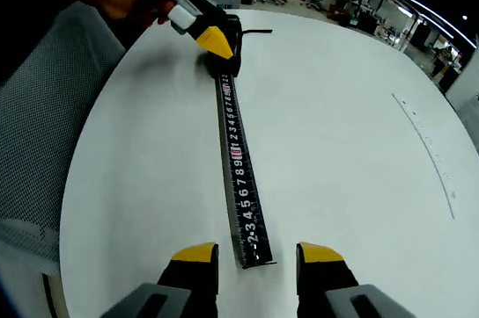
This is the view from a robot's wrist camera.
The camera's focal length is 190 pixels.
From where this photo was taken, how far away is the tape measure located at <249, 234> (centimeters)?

Roughly 13.3 cm.

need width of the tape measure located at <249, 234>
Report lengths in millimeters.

Roughly 26 mm.

